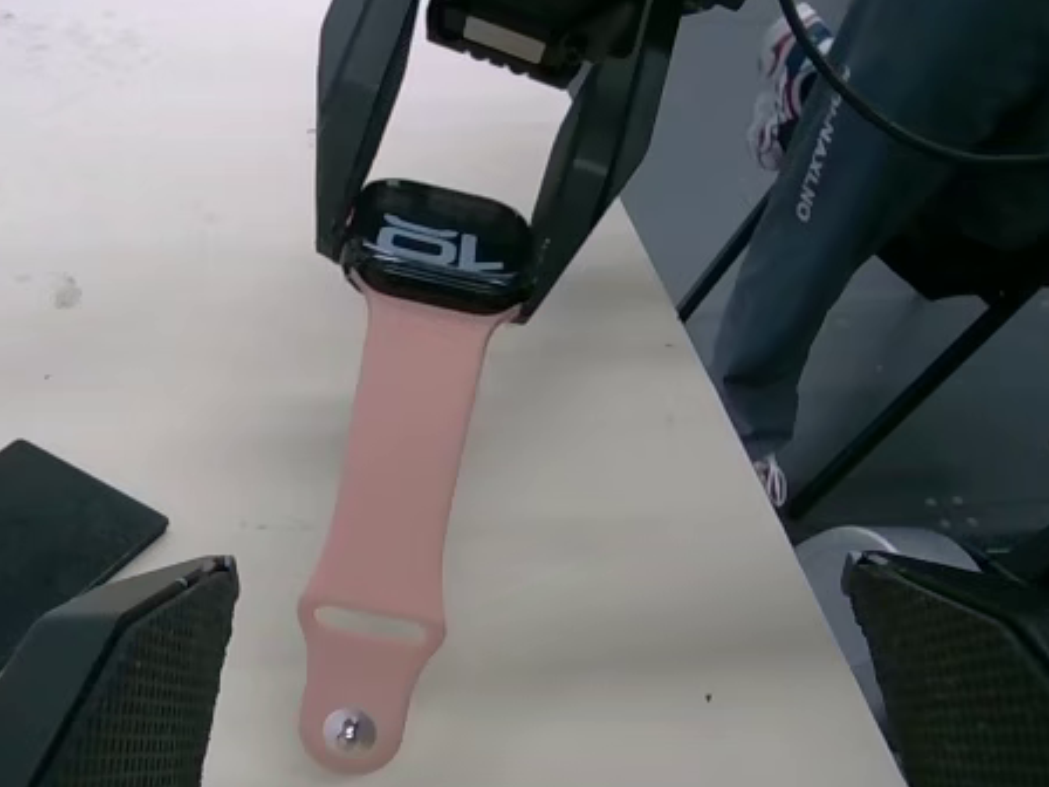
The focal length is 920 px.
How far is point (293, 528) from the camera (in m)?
0.252
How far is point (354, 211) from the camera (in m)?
0.179
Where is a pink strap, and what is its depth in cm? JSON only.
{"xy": [378, 567], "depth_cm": 17.2}
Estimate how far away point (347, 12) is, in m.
0.177
